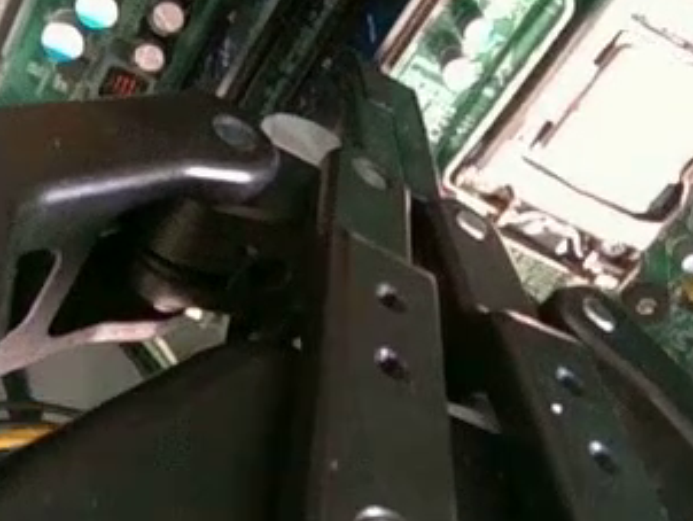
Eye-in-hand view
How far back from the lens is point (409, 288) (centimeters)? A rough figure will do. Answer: 10 centimeters.
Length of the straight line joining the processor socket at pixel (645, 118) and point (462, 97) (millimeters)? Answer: 37 millimeters.
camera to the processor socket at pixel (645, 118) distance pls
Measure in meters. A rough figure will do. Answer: 0.19 meters.
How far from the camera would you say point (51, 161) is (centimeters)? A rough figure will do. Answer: 9 centimeters.
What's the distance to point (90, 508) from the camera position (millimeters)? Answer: 67 millimeters.
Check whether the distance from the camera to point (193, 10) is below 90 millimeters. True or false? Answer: False.
